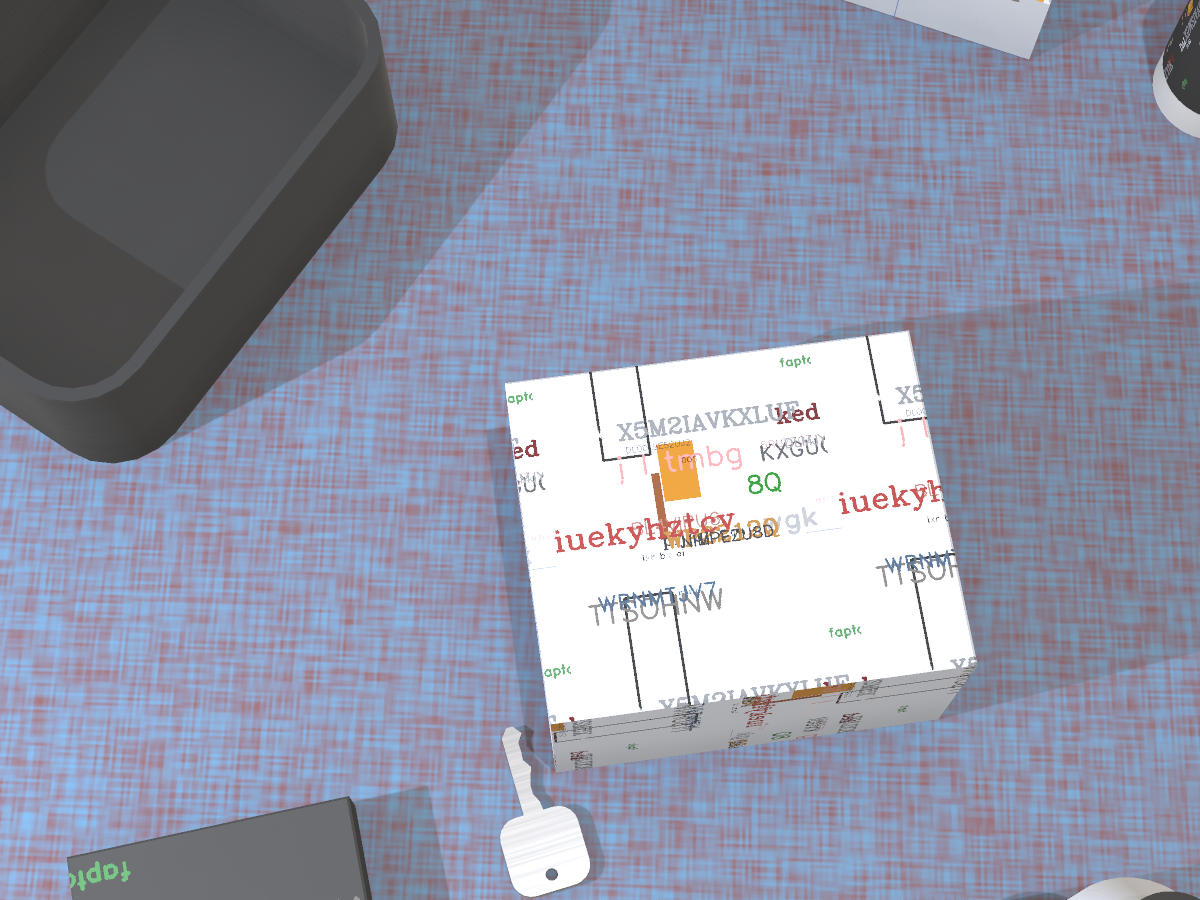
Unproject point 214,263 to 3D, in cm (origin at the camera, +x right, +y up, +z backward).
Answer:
(-12.6, 6.1, -68.4)

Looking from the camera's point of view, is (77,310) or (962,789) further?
(77,310)

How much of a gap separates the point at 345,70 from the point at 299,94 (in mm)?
19

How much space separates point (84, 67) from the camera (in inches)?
30.45

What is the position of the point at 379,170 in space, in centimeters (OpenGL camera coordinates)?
(-8.0, 10.2, -76.2)

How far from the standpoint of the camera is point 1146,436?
72.9 centimetres

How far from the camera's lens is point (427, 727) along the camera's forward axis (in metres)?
0.695

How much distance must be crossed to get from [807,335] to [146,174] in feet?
0.808

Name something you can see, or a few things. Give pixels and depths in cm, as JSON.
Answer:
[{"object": "box", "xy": [737, 550], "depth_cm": 63.3}]

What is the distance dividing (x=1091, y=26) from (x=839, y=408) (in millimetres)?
227

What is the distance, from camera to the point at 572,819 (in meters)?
0.681

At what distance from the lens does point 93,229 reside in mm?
752

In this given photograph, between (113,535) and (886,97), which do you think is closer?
(113,535)

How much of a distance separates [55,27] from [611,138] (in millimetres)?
206

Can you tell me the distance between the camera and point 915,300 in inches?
29.36

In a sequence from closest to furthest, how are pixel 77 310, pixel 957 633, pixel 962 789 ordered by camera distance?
1. pixel 957 633
2. pixel 962 789
3. pixel 77 310

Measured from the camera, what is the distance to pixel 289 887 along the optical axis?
0.657 m

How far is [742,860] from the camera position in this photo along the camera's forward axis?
680 millimetres
